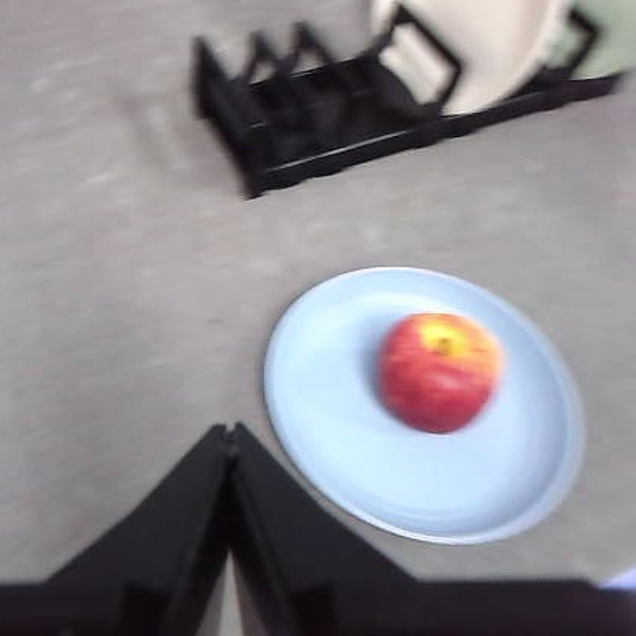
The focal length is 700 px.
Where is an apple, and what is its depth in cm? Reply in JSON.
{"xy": [440, 365], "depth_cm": 43.1}
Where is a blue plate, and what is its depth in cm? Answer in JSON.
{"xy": [471, 485], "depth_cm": 44.0}
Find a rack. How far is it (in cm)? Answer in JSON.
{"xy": [294, 125], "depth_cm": 59.8}
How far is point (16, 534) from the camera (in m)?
0.412
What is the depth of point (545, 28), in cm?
51.2
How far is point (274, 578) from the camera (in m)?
0.080
